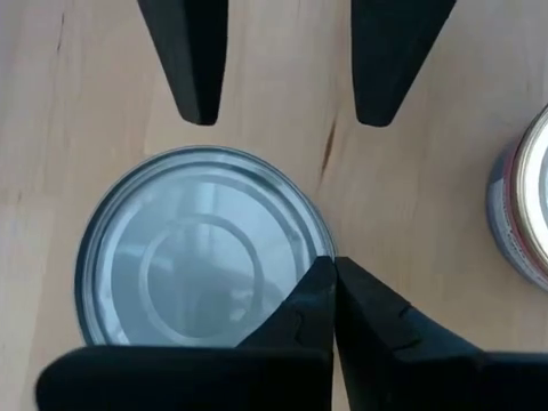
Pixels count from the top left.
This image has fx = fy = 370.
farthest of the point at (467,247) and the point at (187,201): The point at (467,247).
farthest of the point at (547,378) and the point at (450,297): The point at (450,297).
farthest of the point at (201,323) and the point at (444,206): The point at (444,206).
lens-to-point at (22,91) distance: 8.6 inches.
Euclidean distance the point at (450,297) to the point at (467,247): 0.9 inches.
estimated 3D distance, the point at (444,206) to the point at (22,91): 9.4 inches.
